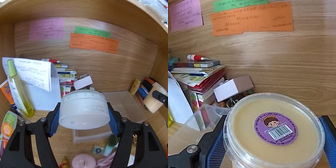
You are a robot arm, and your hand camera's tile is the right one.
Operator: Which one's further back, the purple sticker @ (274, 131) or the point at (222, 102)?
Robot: the point at (222, 102)
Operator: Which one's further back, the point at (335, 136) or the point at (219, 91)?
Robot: the point at (219, 91)
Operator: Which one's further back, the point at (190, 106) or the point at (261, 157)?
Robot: the point at (190, 106)
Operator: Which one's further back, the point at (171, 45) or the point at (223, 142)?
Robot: the point at (171, 45)
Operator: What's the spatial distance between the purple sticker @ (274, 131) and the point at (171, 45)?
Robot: Looks like 51.8 centimeters.
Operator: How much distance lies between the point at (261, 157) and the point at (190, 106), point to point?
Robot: roughly 32.0 centimeters
